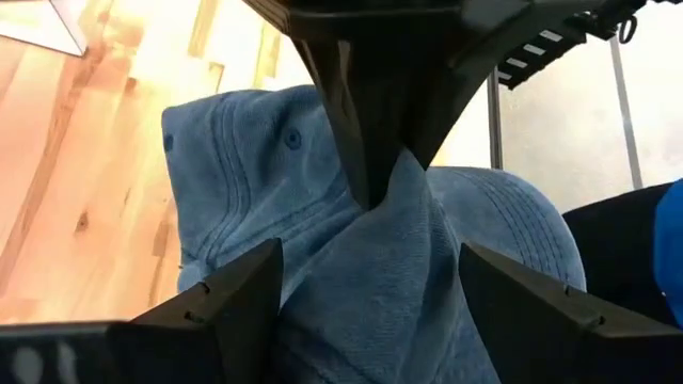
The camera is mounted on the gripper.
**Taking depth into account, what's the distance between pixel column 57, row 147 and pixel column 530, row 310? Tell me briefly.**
399 millimetres

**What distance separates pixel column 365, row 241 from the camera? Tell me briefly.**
Roughly 107 millimetres from the viewpoint.

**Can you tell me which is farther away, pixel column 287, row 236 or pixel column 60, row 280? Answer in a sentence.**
Pixel column 60, row 280 is the more distant one.

